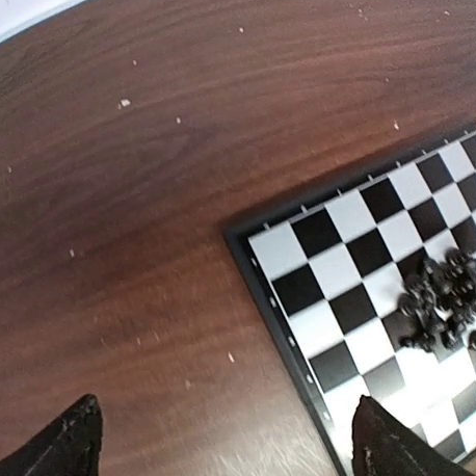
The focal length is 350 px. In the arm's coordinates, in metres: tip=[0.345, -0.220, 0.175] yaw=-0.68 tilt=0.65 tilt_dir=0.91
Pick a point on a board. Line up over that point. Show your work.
Board: pixel (324, 260)
Where the gripper would land: (230, 356)
Gap right in the picture ≈ 0.069 m
Gap up in the picture ≈ 0.071 m
Picture right, in the arm's axes = (cos(yaw), sin(yaw)) = (cos(-0.68), sin(-0.68)) = (0.778, -0.629)
Picture up, in the arm's axes = (-sin(yaw), cos(yaw)) = (0.629, 0.778)
Move = gap right · picture right + gap up · picture up = 0.069 · (0.778, -0.629) + 0.071 · (0.629, 0.778) = (0.098, 0.012) m
Goal = tip + move = (0.345, -0.220) + (0.098, 0.012) = (0.443, -0.208) m
Distance to move = √(0.098² + 0.012²) = 0.099 m
Already lined up (within 0.02 m)? 0.099 ≥ 0.02, so no
